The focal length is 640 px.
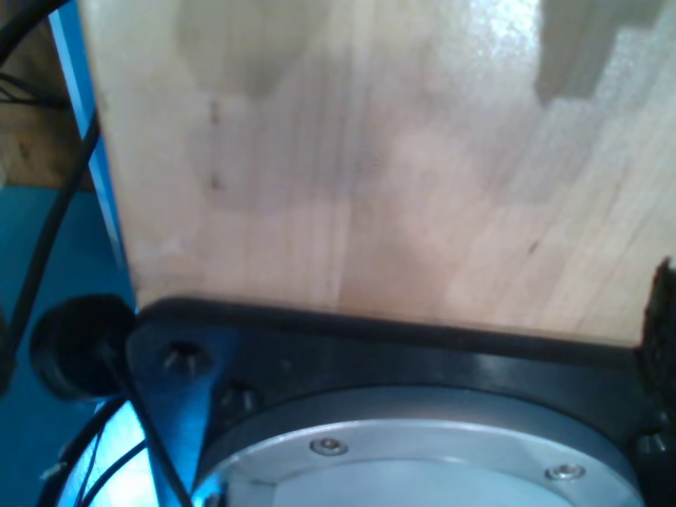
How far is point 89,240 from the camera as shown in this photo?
1236 millimetres

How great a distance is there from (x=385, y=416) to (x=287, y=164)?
58 millimetres

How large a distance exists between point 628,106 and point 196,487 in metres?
0.13

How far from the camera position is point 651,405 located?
0.468 ft

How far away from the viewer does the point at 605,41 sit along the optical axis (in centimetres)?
9.1

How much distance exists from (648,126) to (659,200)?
0.02m

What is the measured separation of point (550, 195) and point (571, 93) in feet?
0.06

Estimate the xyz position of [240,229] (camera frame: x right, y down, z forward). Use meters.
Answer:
(-0.018, -0.005, 0.121)

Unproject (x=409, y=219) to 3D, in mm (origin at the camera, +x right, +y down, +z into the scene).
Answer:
(13, -7, 116)

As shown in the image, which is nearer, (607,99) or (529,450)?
(607,99)

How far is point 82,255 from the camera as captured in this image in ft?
4.00

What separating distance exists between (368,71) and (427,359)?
0.06m

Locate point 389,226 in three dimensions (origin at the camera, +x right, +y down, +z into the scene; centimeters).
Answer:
(1.0, -0.6, 11.8)

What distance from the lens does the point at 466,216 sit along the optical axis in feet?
0.38

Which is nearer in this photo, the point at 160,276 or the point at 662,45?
the point at 662,45

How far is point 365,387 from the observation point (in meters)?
0.14

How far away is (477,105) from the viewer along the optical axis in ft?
0.33

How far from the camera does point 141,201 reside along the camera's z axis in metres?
0.12

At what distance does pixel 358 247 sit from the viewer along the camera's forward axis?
0.400 feet

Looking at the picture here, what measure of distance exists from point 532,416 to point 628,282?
36 millimetres
